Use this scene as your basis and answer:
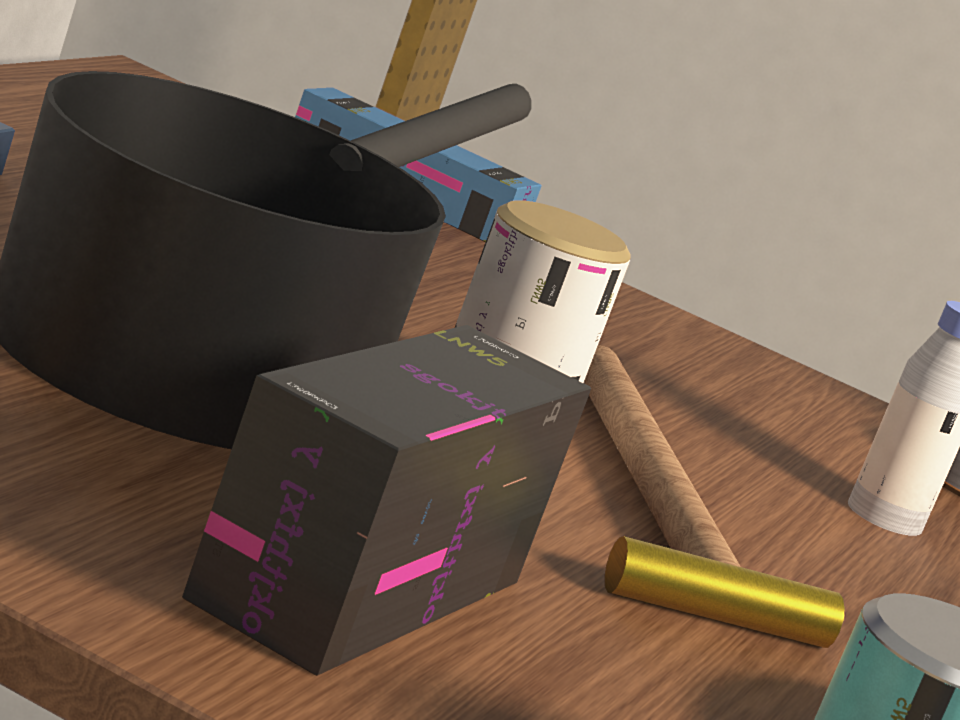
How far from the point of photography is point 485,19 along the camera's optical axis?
4.379 metres

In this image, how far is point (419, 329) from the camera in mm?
1392

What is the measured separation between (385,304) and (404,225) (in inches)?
3.88

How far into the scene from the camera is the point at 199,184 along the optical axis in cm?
126.8

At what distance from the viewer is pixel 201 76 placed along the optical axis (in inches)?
181.83

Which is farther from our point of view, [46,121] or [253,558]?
[46,121]

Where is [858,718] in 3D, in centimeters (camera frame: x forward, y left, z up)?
(86.8, -13.5, -12.8)

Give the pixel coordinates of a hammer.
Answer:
[692, 535]

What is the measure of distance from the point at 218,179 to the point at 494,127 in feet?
0.574

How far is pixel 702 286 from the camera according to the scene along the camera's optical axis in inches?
169.24

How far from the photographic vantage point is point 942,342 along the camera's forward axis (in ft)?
4.335

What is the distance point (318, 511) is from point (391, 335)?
0.250m

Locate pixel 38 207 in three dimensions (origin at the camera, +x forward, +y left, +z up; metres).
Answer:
(1.120, 0.204, 0.070)

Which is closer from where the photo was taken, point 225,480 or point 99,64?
point 225,480

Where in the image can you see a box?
(382, 492)

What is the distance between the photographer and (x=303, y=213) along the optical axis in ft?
4.159

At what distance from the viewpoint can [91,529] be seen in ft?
3.228

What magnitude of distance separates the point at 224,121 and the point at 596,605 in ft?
1.120

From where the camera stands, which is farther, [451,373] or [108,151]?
[108,151]
